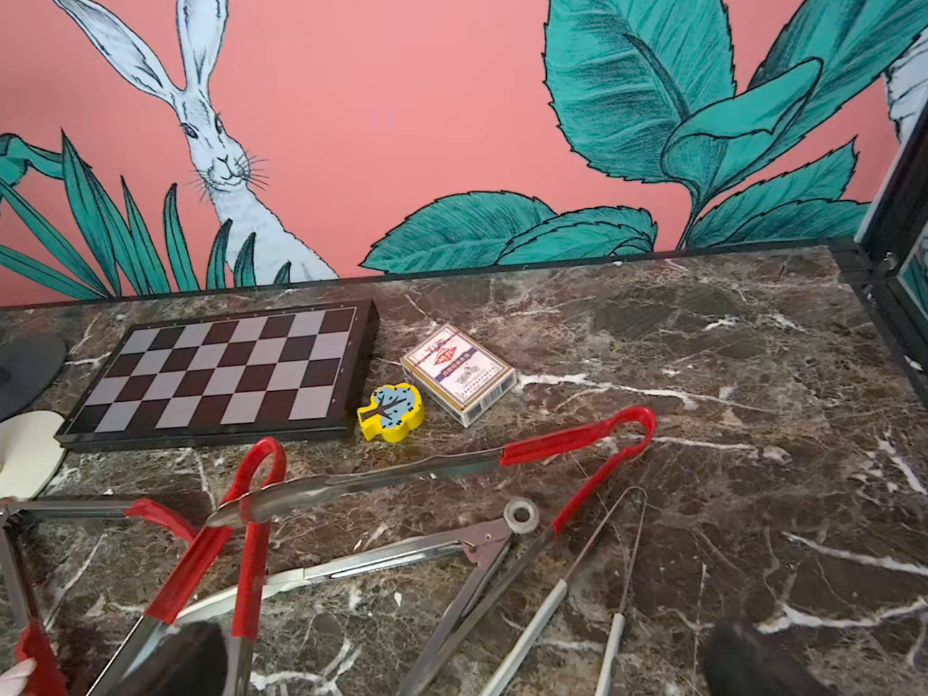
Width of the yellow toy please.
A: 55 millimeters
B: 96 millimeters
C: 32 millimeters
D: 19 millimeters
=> A
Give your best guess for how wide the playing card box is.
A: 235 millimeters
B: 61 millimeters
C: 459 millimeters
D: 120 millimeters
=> B
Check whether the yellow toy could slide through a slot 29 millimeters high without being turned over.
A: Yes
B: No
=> A
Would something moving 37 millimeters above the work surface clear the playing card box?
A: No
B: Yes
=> B
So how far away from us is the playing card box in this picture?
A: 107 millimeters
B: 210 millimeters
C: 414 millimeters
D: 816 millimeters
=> C
